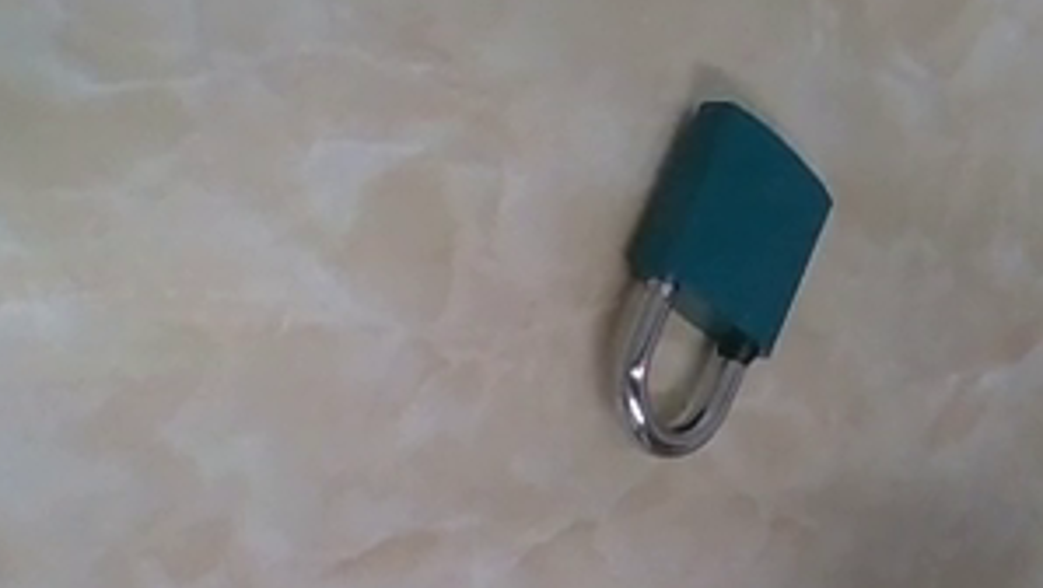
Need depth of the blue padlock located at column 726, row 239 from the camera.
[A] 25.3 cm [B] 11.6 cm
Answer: [A]
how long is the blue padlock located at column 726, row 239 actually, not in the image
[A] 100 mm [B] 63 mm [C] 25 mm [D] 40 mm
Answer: [B]
